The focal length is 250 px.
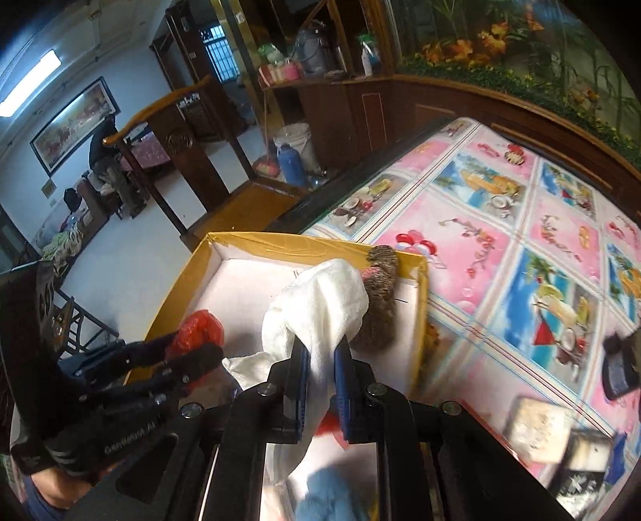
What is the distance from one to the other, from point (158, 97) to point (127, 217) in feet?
7.780

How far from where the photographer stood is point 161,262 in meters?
1.745

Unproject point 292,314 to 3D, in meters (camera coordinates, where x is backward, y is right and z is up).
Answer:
(-0.116, -0.011, -0.018)

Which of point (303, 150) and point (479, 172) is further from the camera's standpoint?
point (303, 150)

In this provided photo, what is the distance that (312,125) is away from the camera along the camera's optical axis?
1458mm

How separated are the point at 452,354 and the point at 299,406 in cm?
15.9

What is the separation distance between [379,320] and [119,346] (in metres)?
0.204

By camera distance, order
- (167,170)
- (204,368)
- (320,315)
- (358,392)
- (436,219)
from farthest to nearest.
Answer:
(167,170)
(436,219)
(204,368)
(320,315)
(358,392)

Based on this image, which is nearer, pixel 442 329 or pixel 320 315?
pixel 320 315

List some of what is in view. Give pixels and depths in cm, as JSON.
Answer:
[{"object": "box", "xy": [281, 243], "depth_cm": 23.7}, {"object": "white cloth", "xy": [321, 301], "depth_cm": 11.6}, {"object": "pink picture-print cloth", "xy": [521, 241], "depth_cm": 21.4}]

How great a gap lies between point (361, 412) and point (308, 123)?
1.781m

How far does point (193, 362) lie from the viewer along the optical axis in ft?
0.473

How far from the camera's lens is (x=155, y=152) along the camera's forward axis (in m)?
2.489

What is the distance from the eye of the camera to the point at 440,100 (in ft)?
2.811

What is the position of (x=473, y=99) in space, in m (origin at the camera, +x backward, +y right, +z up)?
(-0.720, 0.710, 0.800)

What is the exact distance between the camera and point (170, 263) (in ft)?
5.573

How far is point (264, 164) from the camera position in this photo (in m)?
2.043

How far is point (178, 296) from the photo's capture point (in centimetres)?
23.0
